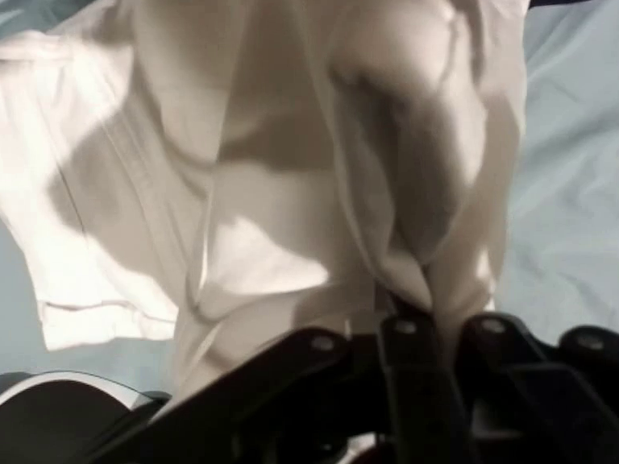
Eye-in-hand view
Judging from the image, how far is the point at (30, 414) from the point at (396, 304)? Give it in centimeters. Digits only. Answer: 38.1
Is the point at (164, 60) at a shallower depth than the point at (30, 414)? True or false? Answer: True.
Does the point at (233, 383) sit beyond the 20 cm mark from the camera? True or false? Answer: False.
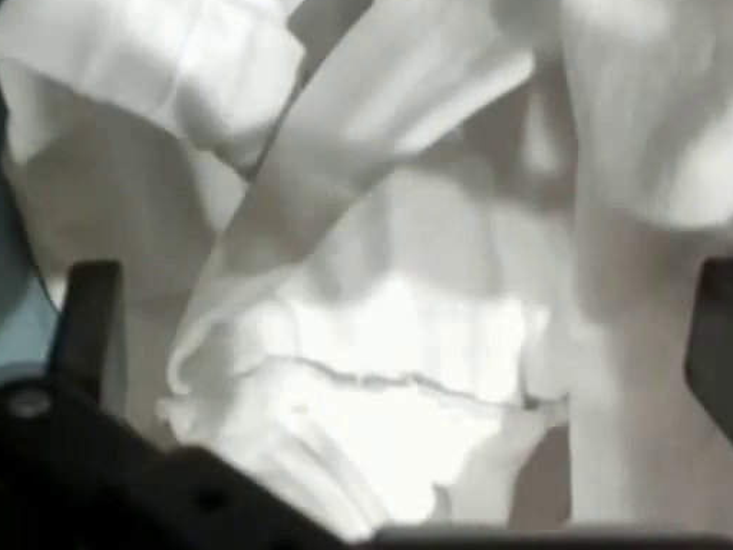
Judging from the image, how far is the point at (445, 389) from the point at (646, 451)? Give it in centimeters. Digits only. Answer: 4.2
Does the point at (646, 451) sit beyond the 9 cm mark from the camera? True or false? Answer: True.
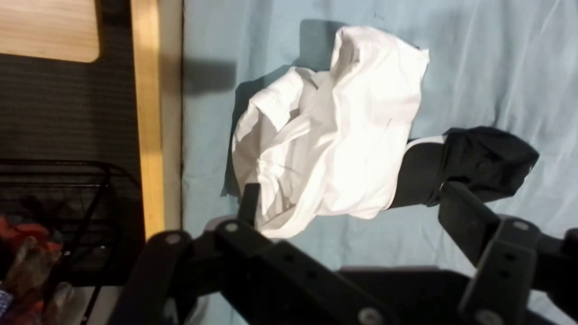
Judging from the image, how far is the point at (53, 33) from the point at (224, 111)? Give it in centimeters. Digits only. Answer: 20.4
Does the point at (358, 67) sit beyond the 84 cm mark from the camera? True or false? Answer: False.
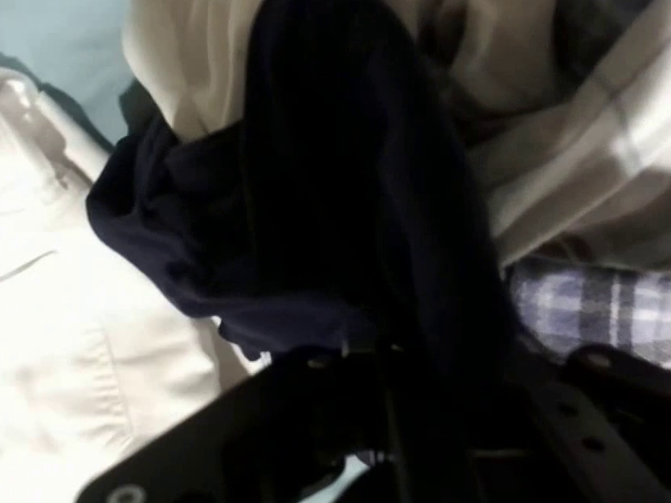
Judging from the image, how far is the point at (93, 306) from the point at (205, 367)? Give it in centimeters. Digits only. Answer: 7.8
Does the point at (93, 306) sit beyond the 79 cm mark from the camera? True or false? Answer: False.
